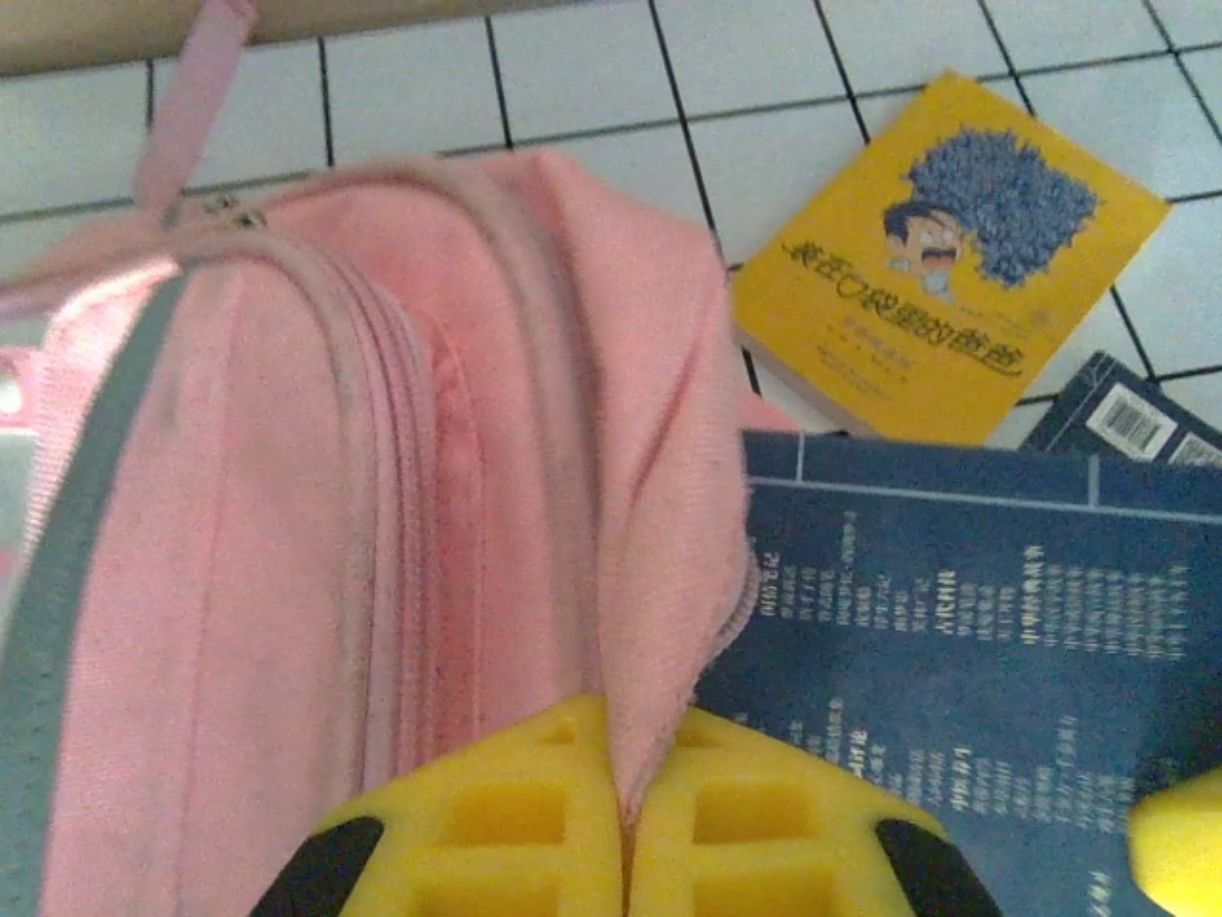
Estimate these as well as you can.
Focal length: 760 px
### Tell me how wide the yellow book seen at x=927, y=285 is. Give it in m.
0.141 meters.

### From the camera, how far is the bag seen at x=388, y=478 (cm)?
14.5 centimeters.

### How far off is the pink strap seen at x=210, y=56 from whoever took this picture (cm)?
44.1 centimeters.

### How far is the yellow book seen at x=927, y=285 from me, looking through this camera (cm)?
37.8 centimeters.

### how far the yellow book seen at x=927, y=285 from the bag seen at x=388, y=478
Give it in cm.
32.2 centimeters.

